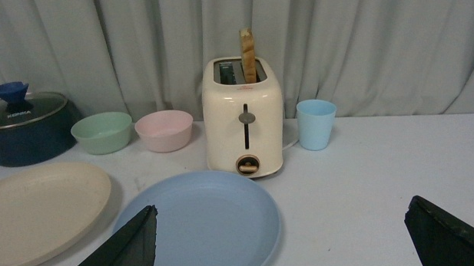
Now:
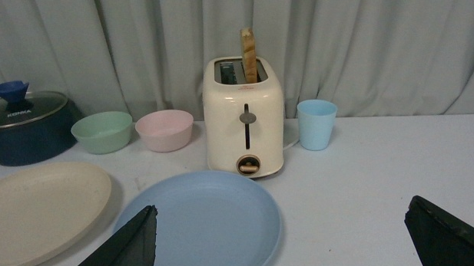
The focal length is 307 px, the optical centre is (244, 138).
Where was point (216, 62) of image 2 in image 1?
[215, 62]
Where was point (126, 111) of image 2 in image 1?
[125, 112]
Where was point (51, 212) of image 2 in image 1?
[51, 213]
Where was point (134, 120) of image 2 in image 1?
[133, 121]
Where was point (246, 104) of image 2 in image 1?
[245, 104]
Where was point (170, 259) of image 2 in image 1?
[170, 259]
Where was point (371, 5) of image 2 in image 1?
[370, 5]
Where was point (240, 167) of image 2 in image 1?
[239, 167]
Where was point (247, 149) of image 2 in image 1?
[247, 149]
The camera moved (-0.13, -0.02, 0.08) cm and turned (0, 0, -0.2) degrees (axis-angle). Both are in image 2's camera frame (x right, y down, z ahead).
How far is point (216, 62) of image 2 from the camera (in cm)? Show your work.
In image 1: (215, 62)
Lens distortion: small
With the camera's turn undone = (215, 62) rotated by (0, 0, 0.2) degrees = (215, 62)
Shift in x = 215 − 216 = -1 px, too small to triangulate
Depth by eye ≈ 60.0 cm
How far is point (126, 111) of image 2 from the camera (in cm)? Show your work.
In image 1: (125, 112)
Lens distortion: small
With the camera's turn undone = (125, 112) rotated by (0, 0, 0.2) degrees = (125, 112)
Shift in x = 125 − 126 = -1 px, too small to triangulate
Depth by eye ≈ 71.0 cm
